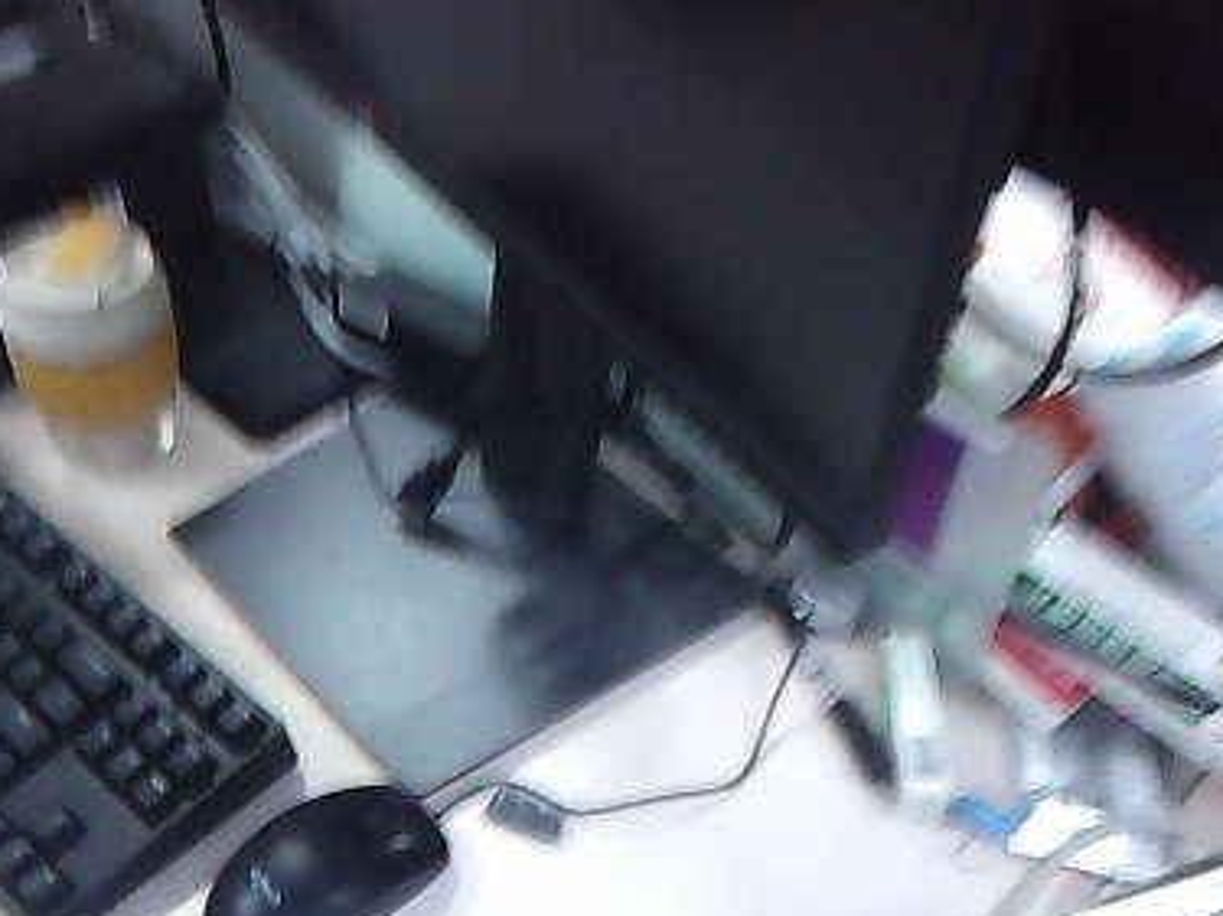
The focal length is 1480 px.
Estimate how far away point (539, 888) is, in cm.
65.1
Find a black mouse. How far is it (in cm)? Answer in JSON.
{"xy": [334, 862], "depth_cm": 62.1}
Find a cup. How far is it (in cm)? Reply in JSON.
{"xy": [83, 295], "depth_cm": 72.9}
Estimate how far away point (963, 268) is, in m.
0.372
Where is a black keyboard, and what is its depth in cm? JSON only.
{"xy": [53, 731], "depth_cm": 66.0}
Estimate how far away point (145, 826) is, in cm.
63.4
